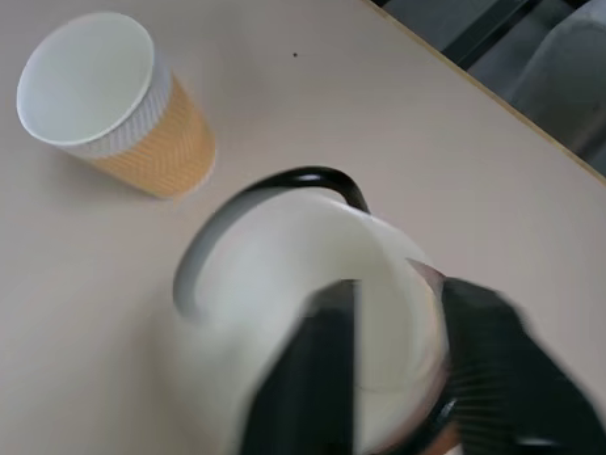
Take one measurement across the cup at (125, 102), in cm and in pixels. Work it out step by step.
True size ≈ 6.5 cm
Edge pixels: (94, 165), (154, 44)
Apparent size = √((154 - 94)² + (165 - 44)²) = 135 px
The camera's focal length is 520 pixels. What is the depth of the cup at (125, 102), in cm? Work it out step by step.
Distance from the camera = focal length · true size / apparent size = 520 · 6.5 / 135 = 25.0 cm
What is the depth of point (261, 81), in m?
0.316
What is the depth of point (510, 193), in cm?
27.1
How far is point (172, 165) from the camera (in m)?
0.278
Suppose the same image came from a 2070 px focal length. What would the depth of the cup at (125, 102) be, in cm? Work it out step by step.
Distance from the camera = focal length · true size / apparent size = 2070 · 6.5 / 135 = 99.7 cm
